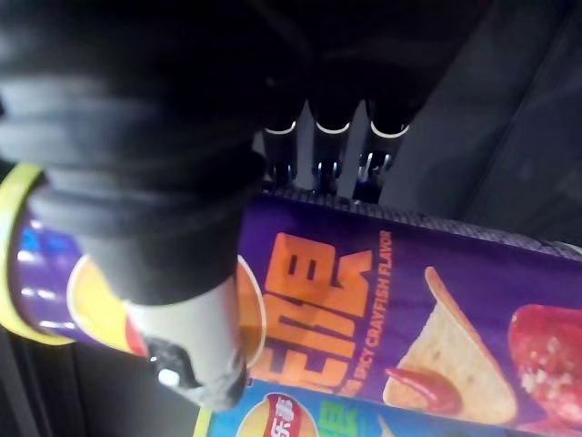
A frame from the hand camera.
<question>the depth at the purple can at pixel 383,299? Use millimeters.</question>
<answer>About 91 mm</answer>
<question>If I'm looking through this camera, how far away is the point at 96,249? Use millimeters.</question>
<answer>About 51 mm</answer>
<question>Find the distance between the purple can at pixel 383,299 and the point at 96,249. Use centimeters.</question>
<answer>About 8.1 cm</answer>
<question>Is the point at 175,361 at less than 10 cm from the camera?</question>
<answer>Yes</answer>
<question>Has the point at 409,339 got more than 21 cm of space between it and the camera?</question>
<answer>No</answer>
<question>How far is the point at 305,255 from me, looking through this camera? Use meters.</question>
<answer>About 0.092 m</answer>
